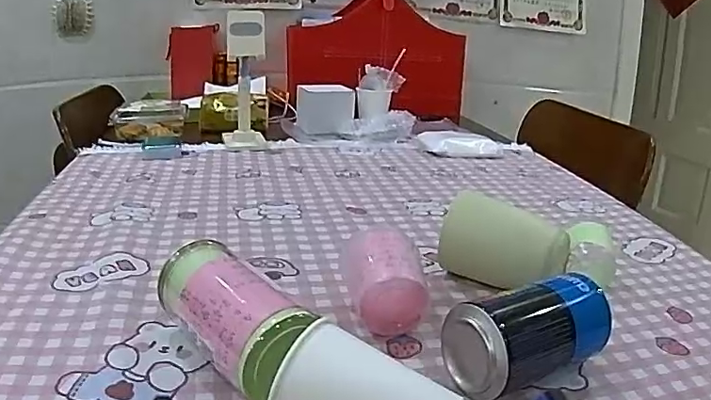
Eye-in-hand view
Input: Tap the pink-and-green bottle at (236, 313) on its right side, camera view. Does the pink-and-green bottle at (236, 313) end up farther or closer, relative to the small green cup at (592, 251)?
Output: farther
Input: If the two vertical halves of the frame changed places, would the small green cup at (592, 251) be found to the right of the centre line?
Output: no
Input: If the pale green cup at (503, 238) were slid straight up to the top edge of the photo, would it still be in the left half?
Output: no
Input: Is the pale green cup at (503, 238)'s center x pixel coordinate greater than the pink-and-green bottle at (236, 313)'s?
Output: yes
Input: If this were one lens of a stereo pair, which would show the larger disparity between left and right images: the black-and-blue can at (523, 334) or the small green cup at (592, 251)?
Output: the black-and-blue can
